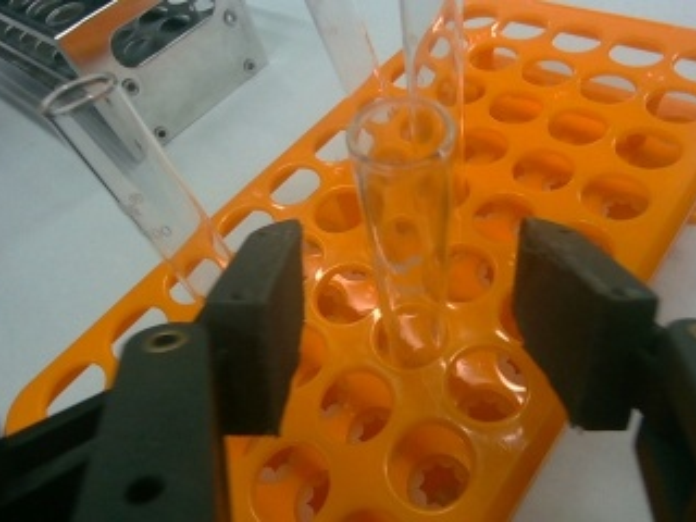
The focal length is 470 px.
Q: What is the depth value of the spot at column 120, row 179? Report lengths in cm.
A: Approx. 9.9 cm
Q: What distance separates the spot at column 303, row 68 from the camera? Report lengths in cm.
A: Approx. 29.6 cm
Q: The spot at column 320, row 453 is how far from the camera? Report lengths in cm.
A: Approx. 11.3 cm
Q: which one is more distant the spot at column 653, row 299 or the spot at column 288, row 235
A: The spot at column 288, row 235
Q: Guess how far the spot at column 309, row 331 is from the lens. Report lengths in cm.
A: Approx. 13.2 cm
Q: Tell me the distance from the viewpoint to the spot at column 340, row 227. Report lengths in cm.
A: Approx. 15.5 cm
